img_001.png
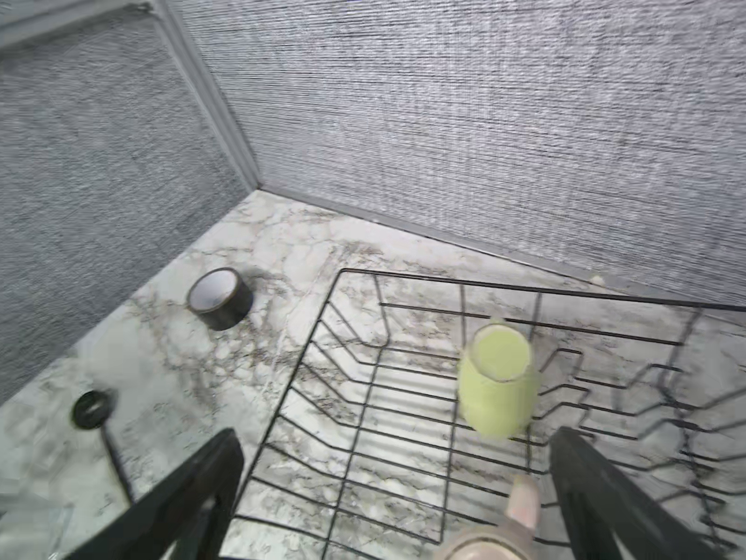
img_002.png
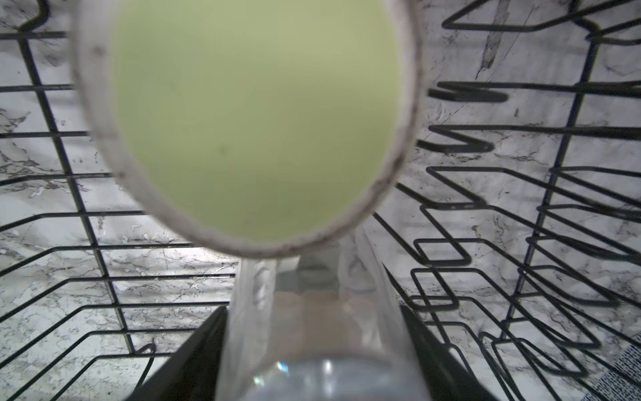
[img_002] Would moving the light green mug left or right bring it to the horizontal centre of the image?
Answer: right
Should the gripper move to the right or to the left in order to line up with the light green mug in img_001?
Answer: right
